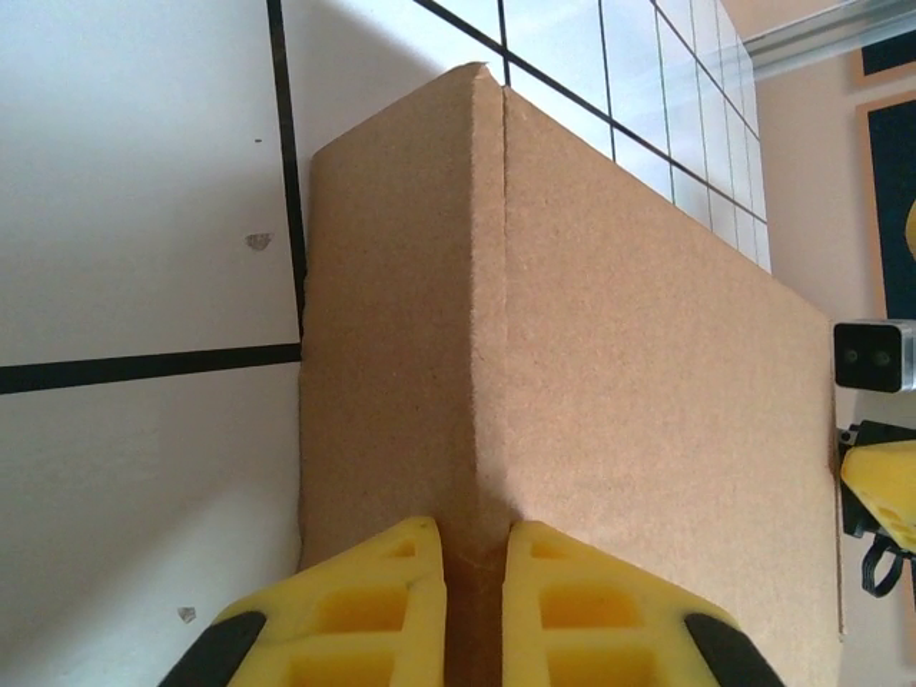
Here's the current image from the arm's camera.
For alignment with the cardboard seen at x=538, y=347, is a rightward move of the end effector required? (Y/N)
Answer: Y
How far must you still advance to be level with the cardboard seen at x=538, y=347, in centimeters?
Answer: 2.5
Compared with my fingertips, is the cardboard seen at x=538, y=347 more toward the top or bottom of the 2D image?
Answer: top
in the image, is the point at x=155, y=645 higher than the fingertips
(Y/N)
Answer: N
